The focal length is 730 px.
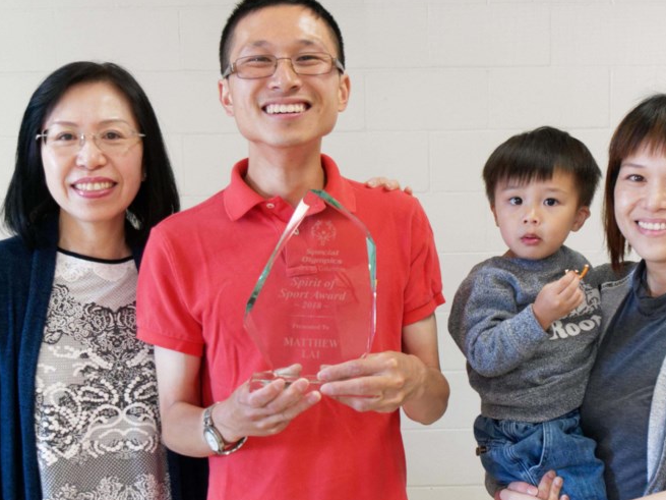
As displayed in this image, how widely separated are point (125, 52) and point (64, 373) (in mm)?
1707

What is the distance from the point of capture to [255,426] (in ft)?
4.26

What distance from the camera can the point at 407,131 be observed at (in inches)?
112

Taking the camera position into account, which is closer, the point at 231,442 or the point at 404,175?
the point at 231,442

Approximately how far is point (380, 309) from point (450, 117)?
1588 millimetres

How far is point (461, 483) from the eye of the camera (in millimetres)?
2980

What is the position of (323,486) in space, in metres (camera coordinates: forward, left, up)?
(1.39, 0.02, -0.45)

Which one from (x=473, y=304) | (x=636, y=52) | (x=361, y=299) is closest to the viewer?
(x=361, y=299)

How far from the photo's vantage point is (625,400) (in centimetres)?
141

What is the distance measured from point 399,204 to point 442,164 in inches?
54.5

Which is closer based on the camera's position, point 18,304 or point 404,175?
point 18,304

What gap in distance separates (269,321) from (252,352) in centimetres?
10

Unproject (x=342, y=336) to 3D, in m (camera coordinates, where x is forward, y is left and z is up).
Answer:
(1.35, -0.02, -0.16)

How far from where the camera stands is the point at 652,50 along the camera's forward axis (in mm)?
2826

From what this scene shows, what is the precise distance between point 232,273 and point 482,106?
5.73 feet

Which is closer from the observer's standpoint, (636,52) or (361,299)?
(361,299)

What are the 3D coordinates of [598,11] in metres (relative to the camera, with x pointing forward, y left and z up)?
(2.81, -1.03, 0.93)

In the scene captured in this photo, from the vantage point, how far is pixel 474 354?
5.06 feet

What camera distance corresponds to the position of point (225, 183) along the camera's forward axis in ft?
9.51

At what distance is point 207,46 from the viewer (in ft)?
9.40

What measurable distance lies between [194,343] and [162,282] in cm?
14

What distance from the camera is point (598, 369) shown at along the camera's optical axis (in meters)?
1.50

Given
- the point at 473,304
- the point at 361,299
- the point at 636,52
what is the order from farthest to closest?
the point at 636,52, the point at 473,304, the point at 361,299
